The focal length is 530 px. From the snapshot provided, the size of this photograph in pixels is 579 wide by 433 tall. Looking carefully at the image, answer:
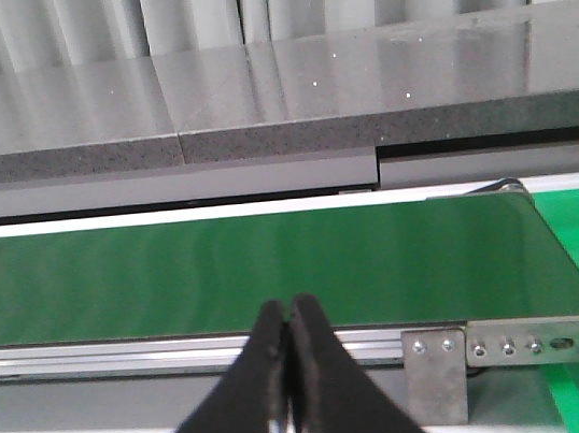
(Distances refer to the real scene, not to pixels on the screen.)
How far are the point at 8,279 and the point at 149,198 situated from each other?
0.26 metres

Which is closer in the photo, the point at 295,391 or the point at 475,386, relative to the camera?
the point at 295,391

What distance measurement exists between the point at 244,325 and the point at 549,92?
0.41 m

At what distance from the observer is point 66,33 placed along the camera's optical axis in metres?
1.21

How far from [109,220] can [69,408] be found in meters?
0.32

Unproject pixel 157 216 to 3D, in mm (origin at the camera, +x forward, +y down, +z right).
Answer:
(654, 0, -163)

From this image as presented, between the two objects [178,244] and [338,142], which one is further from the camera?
[338,142]

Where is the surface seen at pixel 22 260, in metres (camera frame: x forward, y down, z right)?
(0.435, 0.036, -0.218)

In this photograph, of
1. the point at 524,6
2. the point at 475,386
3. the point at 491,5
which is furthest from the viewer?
the point at 491,5

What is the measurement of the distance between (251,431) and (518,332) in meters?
0.26

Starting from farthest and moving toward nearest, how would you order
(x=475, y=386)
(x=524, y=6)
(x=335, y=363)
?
(x=524, y=6), (x=475, y=386), (x=335, y=363)

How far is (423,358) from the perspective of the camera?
303 mm

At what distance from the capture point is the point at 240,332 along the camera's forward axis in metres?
0.32

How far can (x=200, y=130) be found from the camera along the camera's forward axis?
0.60 m

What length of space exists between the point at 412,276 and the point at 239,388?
0.27m

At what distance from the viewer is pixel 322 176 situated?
62.6 cm

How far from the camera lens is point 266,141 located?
0.60 metres

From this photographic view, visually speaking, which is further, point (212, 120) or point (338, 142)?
point (212, 120)

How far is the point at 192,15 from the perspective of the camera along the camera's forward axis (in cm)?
118.4

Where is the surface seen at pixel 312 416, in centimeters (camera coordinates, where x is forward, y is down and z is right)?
(7.4, 2.7, 0.3)

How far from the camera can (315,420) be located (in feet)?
0.24

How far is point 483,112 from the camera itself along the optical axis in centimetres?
55.6

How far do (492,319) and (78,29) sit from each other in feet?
3.96
